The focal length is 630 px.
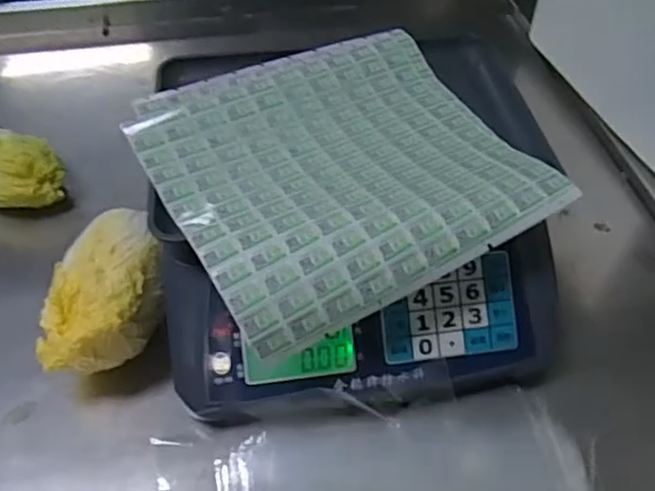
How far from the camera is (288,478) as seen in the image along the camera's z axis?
483 millimetres

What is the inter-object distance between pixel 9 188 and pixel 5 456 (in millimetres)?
273

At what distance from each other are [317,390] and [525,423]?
16.8 cm

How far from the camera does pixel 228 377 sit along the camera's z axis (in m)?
0.509

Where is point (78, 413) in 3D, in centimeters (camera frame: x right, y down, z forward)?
(-20.9, 14.1, 54.2)

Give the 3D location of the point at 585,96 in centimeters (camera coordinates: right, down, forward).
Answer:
(32.9, -19.0, 79.8)

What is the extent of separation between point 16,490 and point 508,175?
0.458 metres

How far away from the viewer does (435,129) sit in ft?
1.895

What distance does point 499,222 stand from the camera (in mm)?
486

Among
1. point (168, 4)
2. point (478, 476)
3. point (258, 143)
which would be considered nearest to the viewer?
point (478, 476)

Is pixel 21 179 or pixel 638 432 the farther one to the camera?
pixel 21 179

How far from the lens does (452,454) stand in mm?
493

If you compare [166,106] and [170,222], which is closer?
[170,222]

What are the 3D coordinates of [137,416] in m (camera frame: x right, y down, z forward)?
(-0.160, 0.144, 0.540)

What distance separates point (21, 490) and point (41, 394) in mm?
81

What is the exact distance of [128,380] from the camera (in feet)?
1.835

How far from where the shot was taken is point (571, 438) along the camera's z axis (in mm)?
499

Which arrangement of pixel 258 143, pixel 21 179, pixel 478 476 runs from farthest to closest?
pixel 21 179 → pixel 258 143 → pixel 478 476

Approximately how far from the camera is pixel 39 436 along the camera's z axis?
0.526 meters

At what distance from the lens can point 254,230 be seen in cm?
48.1

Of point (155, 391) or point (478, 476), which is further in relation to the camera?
point (155, 391)

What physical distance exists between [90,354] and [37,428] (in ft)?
0.291

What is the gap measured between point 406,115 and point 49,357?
0.372 m
